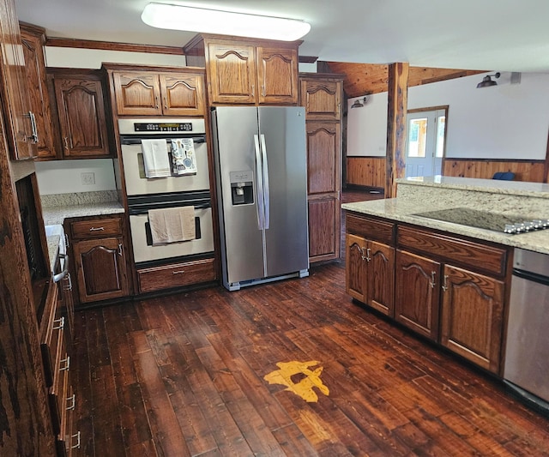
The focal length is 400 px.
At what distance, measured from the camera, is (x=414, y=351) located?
8.41 feet

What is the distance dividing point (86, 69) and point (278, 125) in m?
1.68

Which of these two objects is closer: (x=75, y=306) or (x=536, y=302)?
(x=536, y=302)

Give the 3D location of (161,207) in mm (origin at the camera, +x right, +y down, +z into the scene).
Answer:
(-986, -188, 3459)

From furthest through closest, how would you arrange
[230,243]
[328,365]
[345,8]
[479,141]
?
[479,141]
[230,243]
[345,8]
[328,365]

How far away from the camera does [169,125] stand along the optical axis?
3.36 m

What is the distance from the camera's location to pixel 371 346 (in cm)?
265

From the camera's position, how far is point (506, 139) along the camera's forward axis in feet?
24.0

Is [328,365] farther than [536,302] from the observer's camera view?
Yes

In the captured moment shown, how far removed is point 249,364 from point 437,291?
126 cm

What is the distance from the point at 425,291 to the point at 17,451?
223 centimetres

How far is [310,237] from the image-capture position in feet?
13.6

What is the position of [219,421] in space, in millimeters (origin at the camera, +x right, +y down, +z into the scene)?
(-279, 974, 1995)

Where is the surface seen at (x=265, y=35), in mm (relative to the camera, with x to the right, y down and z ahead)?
(-74, -1595, 3270)

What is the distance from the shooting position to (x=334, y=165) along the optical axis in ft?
13.6

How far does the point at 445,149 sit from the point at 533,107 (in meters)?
1.82

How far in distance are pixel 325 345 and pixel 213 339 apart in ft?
2.62

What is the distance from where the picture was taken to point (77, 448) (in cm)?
181

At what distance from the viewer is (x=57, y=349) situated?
156 cm

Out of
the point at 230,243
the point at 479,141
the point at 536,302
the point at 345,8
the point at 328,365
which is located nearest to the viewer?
the point at 536,302

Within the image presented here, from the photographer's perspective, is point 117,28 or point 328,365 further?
point 117,28

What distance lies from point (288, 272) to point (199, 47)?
2.23 m

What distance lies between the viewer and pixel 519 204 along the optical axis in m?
2.46
